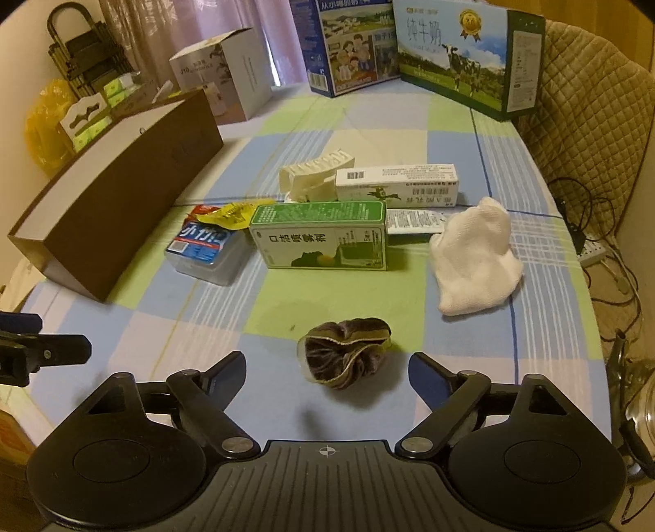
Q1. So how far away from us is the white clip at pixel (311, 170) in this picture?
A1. 30.1 centimeters, roughly.

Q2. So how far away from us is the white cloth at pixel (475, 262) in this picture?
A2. 21.6 centimeters, roughly.

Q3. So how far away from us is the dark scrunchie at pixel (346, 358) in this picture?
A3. 18.0 centimeters, roughly.

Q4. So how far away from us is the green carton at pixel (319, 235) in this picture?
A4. 24.7 centimeters, roughly.

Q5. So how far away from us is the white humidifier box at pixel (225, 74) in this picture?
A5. 44.1 centimeters, roughly.

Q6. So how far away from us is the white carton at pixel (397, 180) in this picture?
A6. 28.4 centimeters, roughly.

